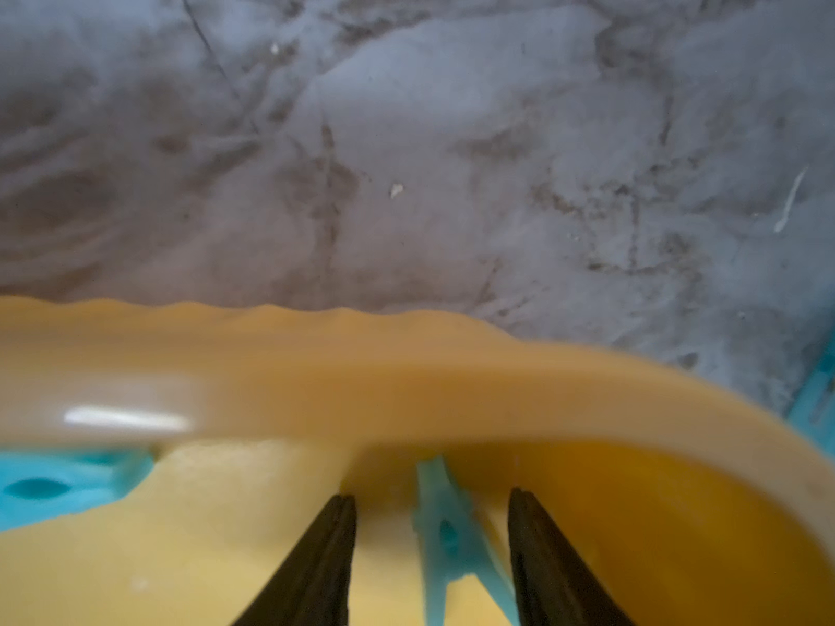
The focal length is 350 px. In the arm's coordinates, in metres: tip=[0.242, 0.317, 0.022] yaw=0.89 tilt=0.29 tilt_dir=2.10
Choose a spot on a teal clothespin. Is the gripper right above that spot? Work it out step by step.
Teal clothespin: at (21, 488)
Going straight down, the gripper lands at: (433, 494)
Gap right in the image ≈ -0.087 m
Gap up in the image ≈ 0.021 m
Image right, in the arm's axes = (cos(yaw), sin(yaw)) = (cos(0.89), sin(0.89)) = (0.629, 0.777)
Image up, in the arm's axes = (-sin(yaw), cos(yaw)) = (-0.777, 0.629)
Move = gap right × image right + gap up × image up = -0.087 × (0.629, 0.777) + 0.021 × (-0.777, 0.629) = (-0.071, -0.054) m
New position = tip + move = (0.242, 0.317) + (-0.071, -0.054) = (0.171, 0.263) m
Distance to move = √((-0.071)² + (-0.054)²) = 0.089 m
Lined up (within 0.02 m)? 0.089 ≥ 0.02, so no
